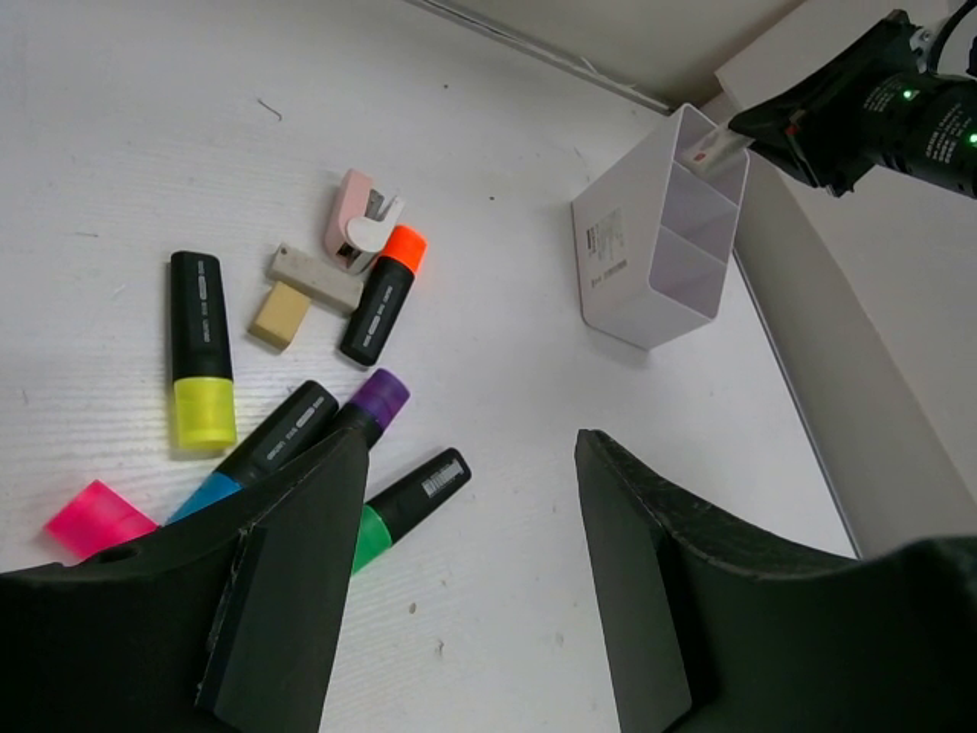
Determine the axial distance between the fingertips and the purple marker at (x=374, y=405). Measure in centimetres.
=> 12 centimetres
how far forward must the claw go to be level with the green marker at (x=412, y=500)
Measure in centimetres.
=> 8 centimetres
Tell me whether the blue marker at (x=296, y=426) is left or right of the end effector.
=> left
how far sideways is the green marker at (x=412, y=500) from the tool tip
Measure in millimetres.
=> left by 39 millimetres
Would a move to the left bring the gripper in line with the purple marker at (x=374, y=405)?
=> yes
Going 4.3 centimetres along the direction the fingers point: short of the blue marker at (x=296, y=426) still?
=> yes
